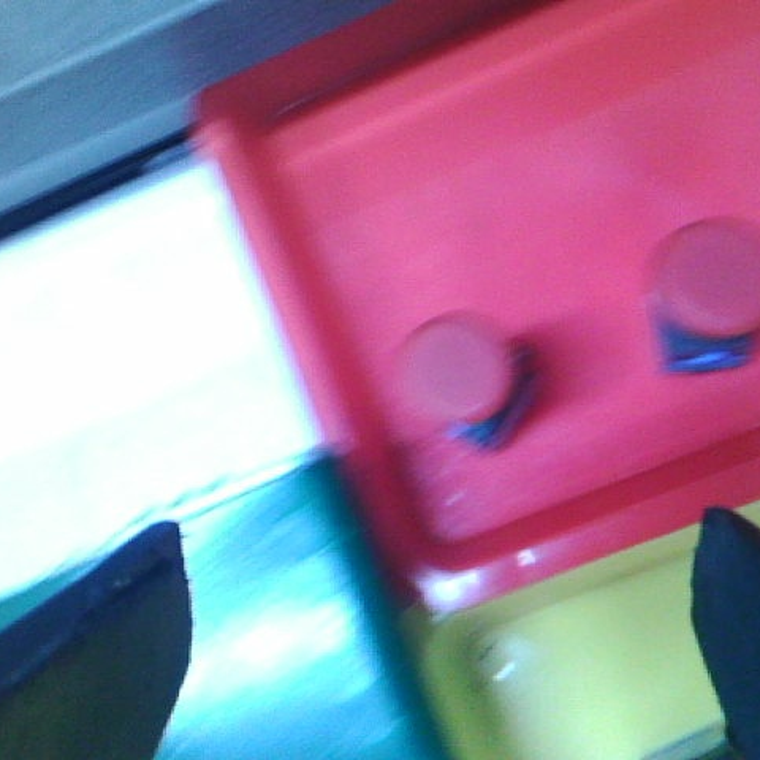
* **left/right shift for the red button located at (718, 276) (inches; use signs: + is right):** 3.2
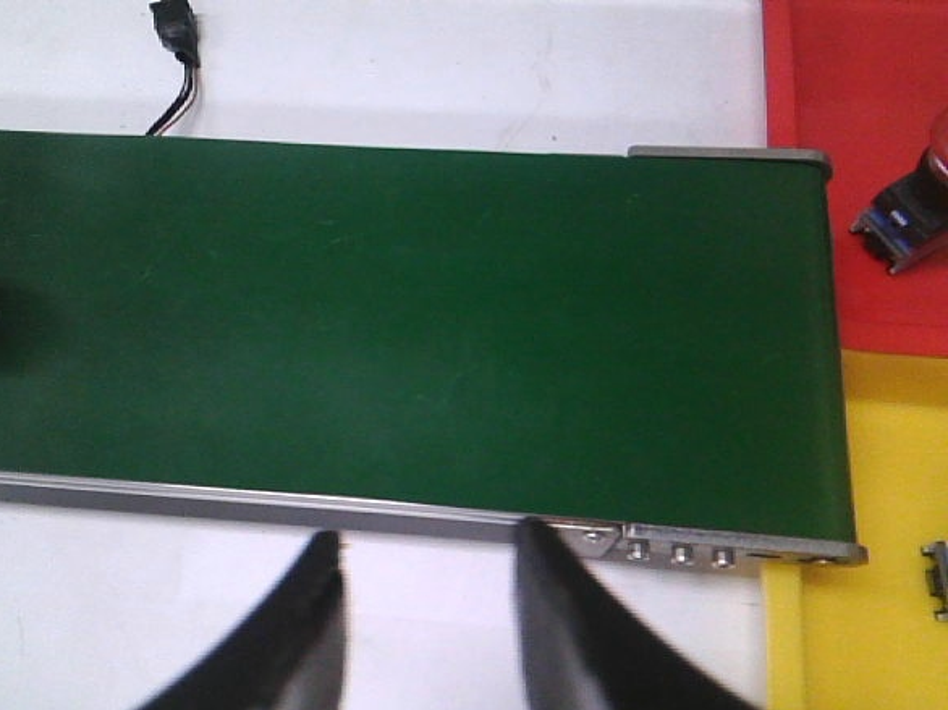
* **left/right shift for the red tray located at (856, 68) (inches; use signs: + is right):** 8.6
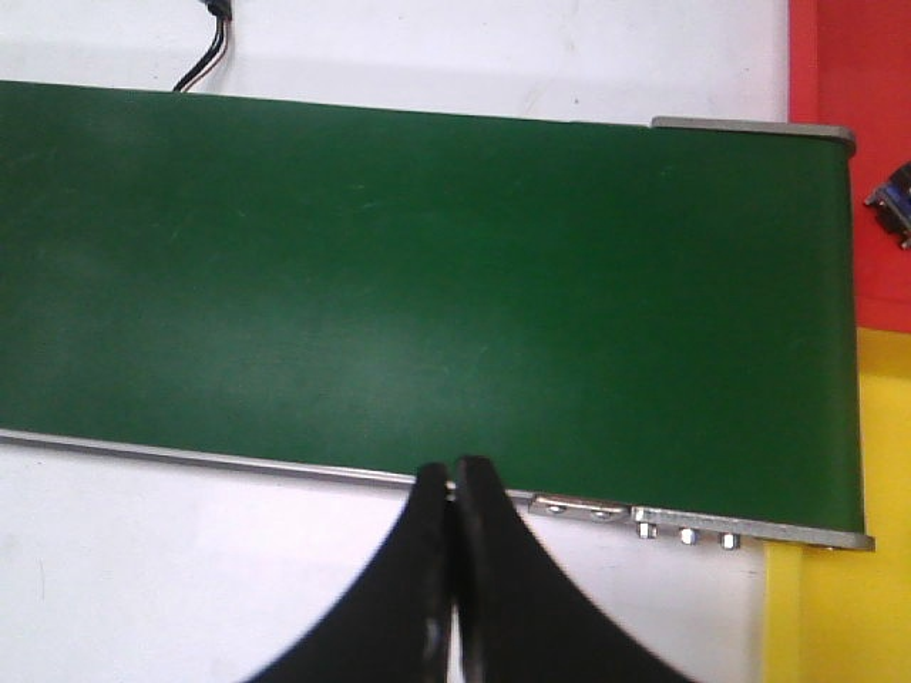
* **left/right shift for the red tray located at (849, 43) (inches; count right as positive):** 8.0
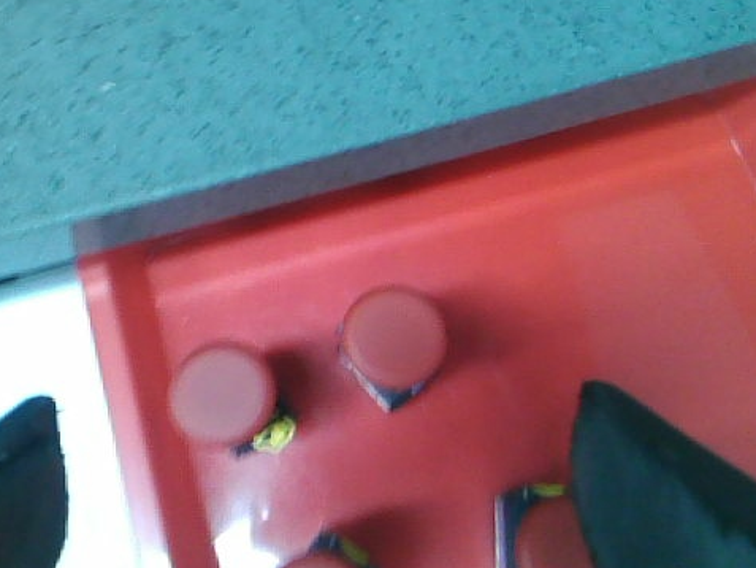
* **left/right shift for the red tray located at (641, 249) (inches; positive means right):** 5.6
